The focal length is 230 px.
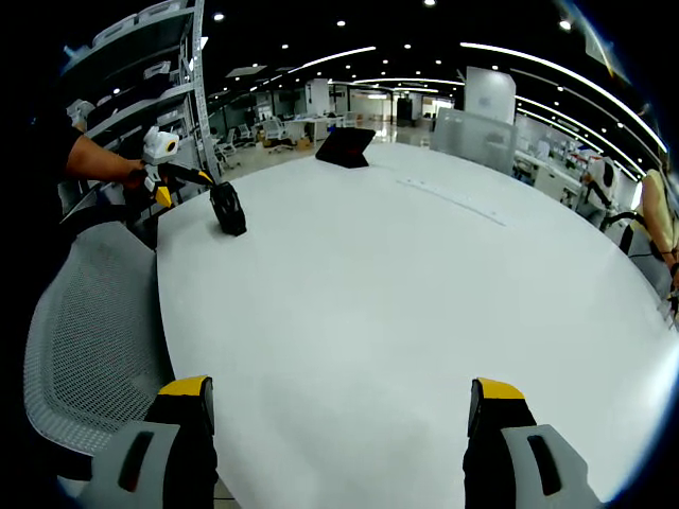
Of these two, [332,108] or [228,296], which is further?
[332,108]

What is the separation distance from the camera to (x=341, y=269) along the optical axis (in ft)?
0.94

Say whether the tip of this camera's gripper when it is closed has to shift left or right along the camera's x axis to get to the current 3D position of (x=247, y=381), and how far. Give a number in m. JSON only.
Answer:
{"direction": "left", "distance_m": 0.091}

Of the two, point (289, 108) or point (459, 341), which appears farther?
point (289, 108)

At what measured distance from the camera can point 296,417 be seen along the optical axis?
0.15 metres

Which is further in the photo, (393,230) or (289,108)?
(289,108)

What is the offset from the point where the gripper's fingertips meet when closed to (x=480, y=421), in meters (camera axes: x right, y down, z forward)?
(0.054, 0.002, -0.060)

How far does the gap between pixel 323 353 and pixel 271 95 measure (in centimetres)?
689.0

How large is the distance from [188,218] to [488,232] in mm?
672

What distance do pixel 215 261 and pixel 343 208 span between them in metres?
0.25

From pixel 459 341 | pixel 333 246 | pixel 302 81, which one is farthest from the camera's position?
pixel 302 81

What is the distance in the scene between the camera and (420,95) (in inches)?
175.35

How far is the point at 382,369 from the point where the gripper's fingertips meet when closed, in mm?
72

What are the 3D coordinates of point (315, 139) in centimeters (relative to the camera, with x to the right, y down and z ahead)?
(-52.1, -255.7, 383.0)

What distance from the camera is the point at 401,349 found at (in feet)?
0.65

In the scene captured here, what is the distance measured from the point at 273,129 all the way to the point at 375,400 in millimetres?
5160

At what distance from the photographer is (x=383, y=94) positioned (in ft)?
15.86

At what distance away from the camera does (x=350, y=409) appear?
0.519 feet

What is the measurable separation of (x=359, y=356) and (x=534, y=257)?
0.35 meters

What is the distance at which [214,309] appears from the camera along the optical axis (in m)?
0.24

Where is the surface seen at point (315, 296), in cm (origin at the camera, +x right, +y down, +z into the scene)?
(-3.1, 3.0, 25.4)

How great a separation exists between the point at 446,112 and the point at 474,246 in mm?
1093

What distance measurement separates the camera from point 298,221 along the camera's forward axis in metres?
0.39

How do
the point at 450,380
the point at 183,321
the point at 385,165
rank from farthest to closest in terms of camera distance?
the point at 385,165 → the point at 183,321 → the point at 450,380

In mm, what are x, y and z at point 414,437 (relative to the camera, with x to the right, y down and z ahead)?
(57, 132, 135)

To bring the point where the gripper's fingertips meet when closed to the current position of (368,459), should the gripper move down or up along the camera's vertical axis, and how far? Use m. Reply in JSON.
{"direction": "down", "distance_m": 0.081}

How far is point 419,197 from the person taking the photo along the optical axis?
442mm
